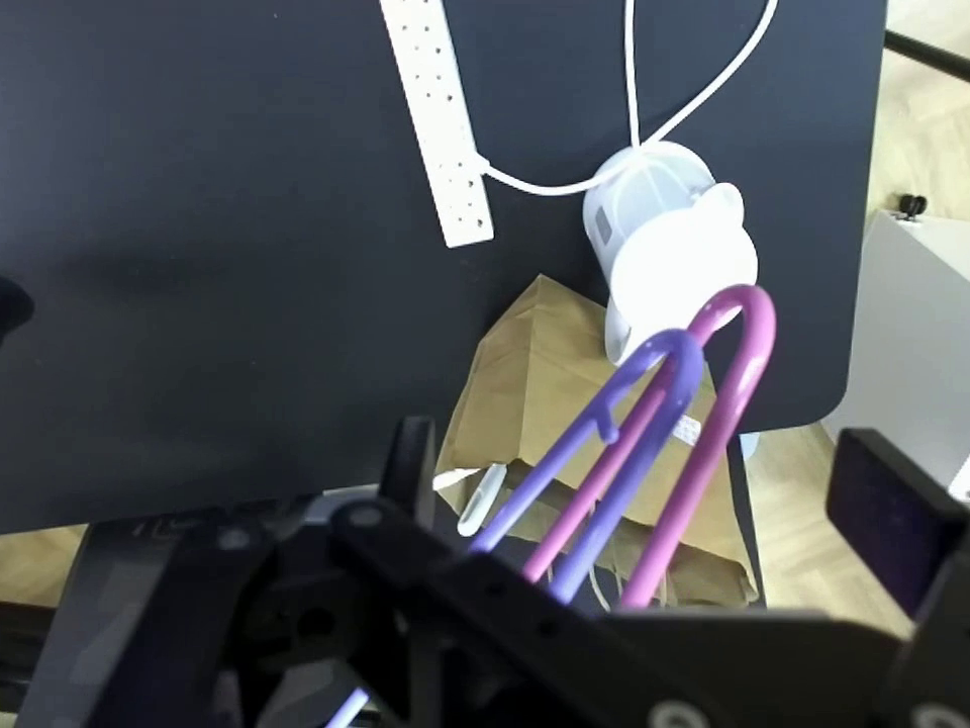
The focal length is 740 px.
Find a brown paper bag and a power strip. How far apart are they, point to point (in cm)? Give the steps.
Brown paper bag: at (539, 370), depth ≈ 68.4 cm
Power strip: at (463, 188), depth ≈ 74.5 cm
Difference across the image ≈ 19.7 cm
Depth difference = 74.5 - 68.4 = 6.1 cm
Straight-line distance = √(difference across the image² + depth difference²) = √(19.7² + 6.1²) = 20.6 cm
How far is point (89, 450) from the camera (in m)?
0.942
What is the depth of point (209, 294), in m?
0.828
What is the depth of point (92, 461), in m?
0.953
